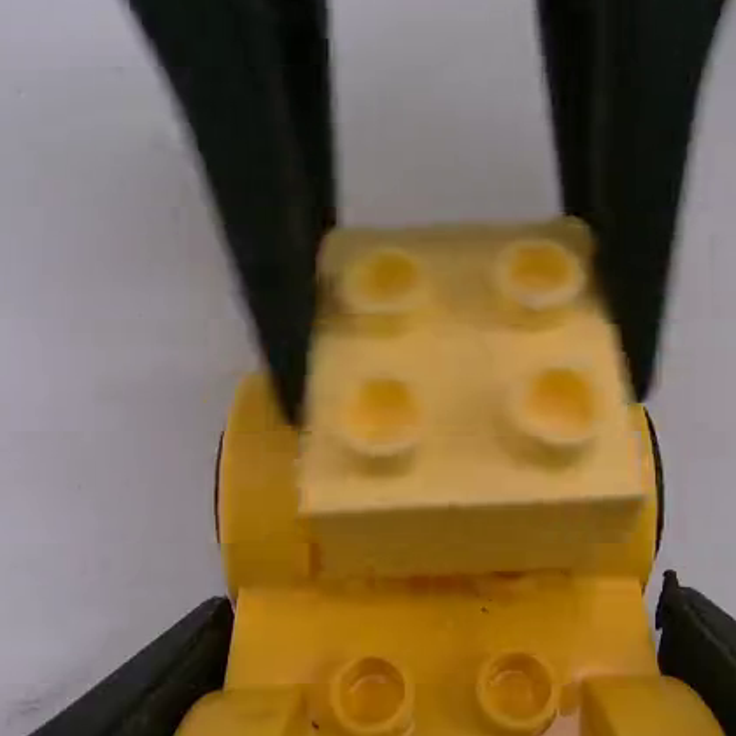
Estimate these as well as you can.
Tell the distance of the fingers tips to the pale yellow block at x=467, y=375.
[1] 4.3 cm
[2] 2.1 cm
1
